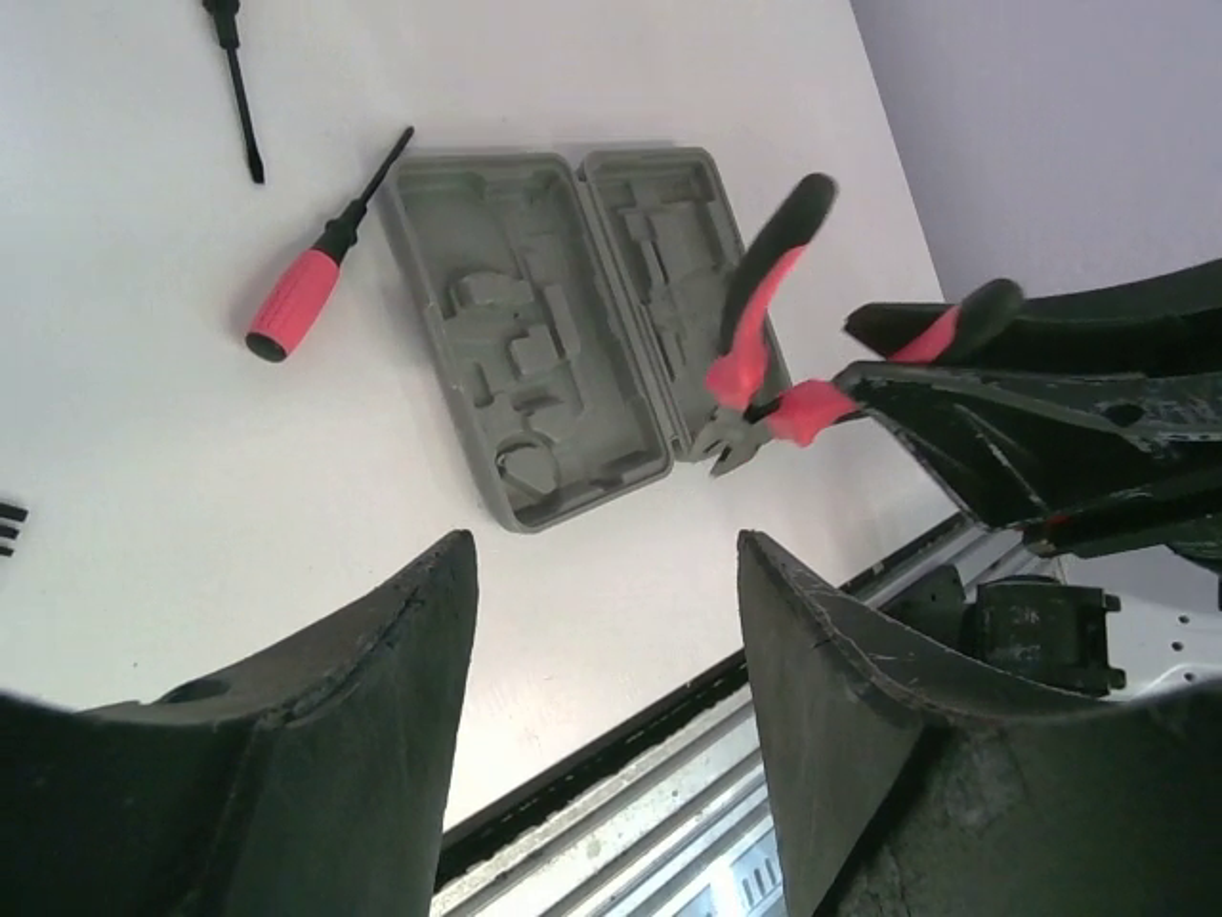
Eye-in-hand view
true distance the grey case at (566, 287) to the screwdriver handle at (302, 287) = 16 cm
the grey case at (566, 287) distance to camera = 44 cm
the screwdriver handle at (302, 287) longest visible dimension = 6 cm
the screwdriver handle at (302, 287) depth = 34 cm
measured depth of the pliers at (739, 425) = 30 cm
